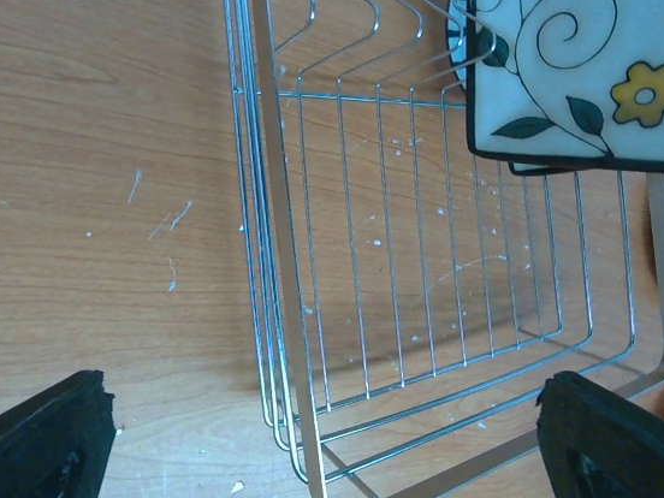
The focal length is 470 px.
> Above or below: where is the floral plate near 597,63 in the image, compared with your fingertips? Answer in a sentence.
In the image, the floral plate near 597,63 is above the fingertips.
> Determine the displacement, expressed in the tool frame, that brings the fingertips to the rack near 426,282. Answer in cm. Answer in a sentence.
Shift 8 centimeters to the right, 12 centimeters down and 24 centimeters forward.
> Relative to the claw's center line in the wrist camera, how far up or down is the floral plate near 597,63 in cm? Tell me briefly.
Estimate: 5 centimeters up.
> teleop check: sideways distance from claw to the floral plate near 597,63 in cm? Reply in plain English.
Roughly 15 centimeters to the right for the floral plate near 597,63.
